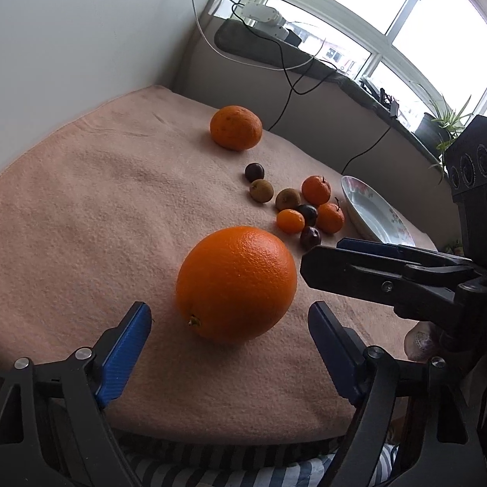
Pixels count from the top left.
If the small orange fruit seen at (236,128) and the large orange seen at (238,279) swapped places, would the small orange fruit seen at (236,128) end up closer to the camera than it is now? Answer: yes
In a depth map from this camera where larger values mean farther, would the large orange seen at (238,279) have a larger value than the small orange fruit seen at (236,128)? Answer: no
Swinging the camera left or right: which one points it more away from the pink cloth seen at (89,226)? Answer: right
